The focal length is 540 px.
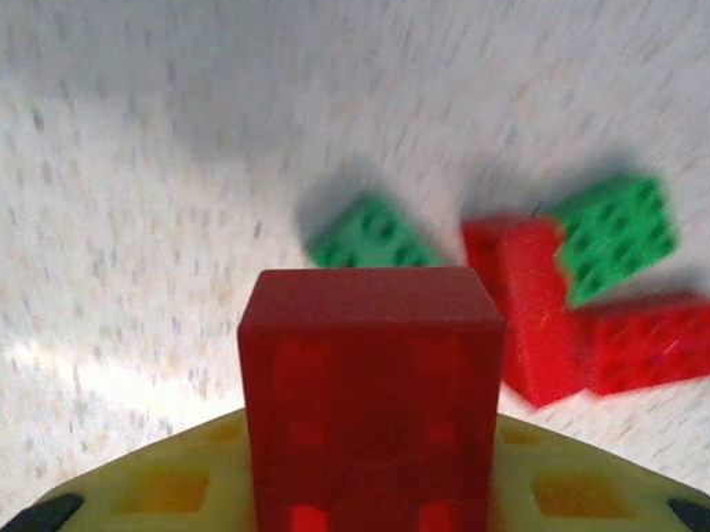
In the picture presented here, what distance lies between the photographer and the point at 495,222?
0.18 meters

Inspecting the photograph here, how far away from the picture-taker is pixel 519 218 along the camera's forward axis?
0.19 metres

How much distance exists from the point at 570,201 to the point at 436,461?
0.512 feet

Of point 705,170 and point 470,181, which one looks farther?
point 705,170

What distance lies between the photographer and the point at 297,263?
0.19 metres

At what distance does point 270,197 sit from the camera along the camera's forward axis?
17.9 cm

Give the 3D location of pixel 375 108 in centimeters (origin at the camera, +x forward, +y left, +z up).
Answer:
(18.1, -0.7, 5.4)

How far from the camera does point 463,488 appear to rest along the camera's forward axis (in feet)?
0.23

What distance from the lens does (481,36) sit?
183mm

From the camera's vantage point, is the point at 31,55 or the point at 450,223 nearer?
the point at 31,55

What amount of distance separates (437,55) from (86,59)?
0.11 m

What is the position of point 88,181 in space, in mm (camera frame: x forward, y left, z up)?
(166, 82, 26)

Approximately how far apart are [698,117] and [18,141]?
9.64 inches

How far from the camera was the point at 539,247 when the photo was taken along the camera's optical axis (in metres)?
0.17

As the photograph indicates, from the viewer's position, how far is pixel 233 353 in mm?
187

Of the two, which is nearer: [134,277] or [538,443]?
[538,443]

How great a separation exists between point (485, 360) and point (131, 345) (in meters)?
0.15

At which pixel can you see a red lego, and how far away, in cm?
(371,411), 6.3 cm
